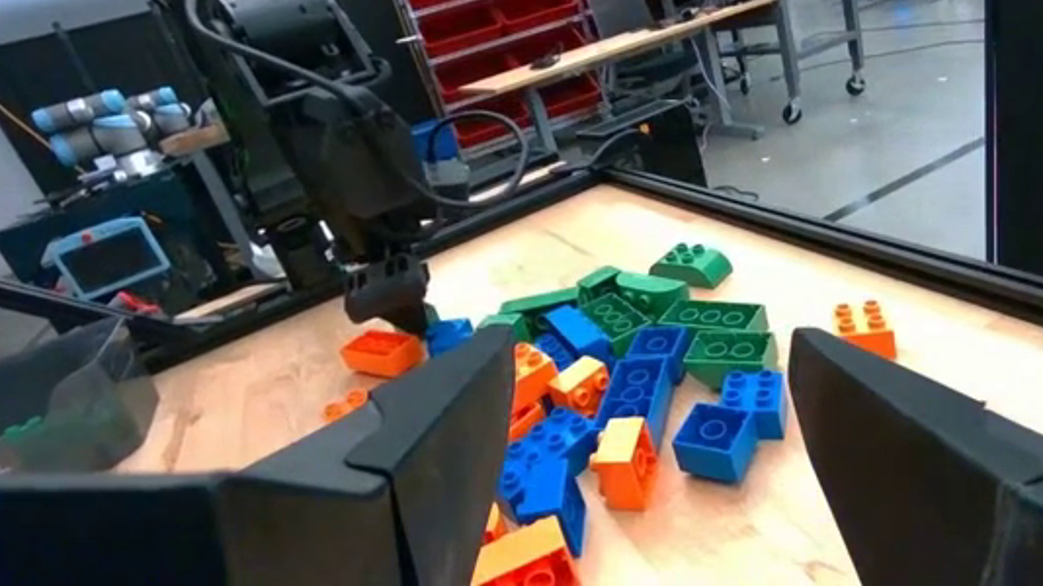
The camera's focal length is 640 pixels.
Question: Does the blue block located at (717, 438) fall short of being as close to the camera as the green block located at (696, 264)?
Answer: No

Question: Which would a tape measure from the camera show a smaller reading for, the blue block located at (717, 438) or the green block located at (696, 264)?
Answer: The blue block

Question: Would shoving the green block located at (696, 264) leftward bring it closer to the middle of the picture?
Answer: Yes

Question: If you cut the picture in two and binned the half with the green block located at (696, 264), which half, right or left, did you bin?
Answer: Right

